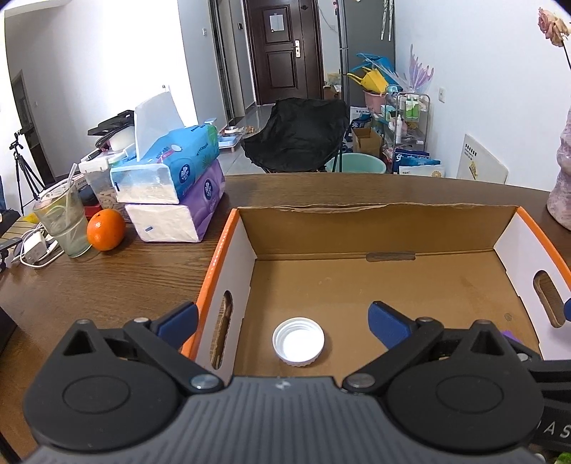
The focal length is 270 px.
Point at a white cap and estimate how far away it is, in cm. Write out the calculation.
Pixel: (298, 339)
Edges: (276, 353), (322, 330)
Size in the image = √((322 - 276)² + (353 - 330)²) = 51 px
Actual size ≈ 4.1 cm
Depth = focal length × actual size / size in the image = 270 × 4.1 / 51 = 21.7 cm
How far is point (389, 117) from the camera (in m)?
1.791
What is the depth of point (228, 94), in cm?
317.6
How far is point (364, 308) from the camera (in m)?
0.237
